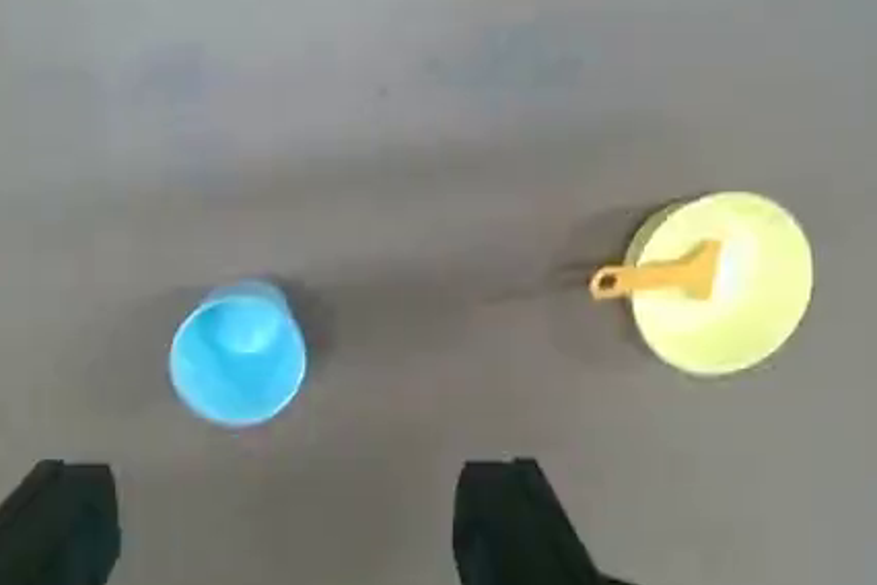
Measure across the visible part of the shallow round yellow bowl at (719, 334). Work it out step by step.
Actual size ≈ 11.5 cm
Edge pixels: (700, 197), (743, 367)
Size in pixels = √((743 - 700)² + (367 - 197)²) = 175 px
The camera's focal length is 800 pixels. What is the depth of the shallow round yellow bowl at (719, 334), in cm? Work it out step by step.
Depth = focal length · actual size / size in pixels = 800 · 11.5 / 175 = 52.6 cm
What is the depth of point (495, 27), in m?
0.51
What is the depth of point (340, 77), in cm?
50.7
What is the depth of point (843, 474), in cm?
58.8
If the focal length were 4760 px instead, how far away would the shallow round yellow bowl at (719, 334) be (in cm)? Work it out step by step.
Depth = focal length · actual size / size in pixels = 4760 · 11.5 / 175 = 312.8 cm
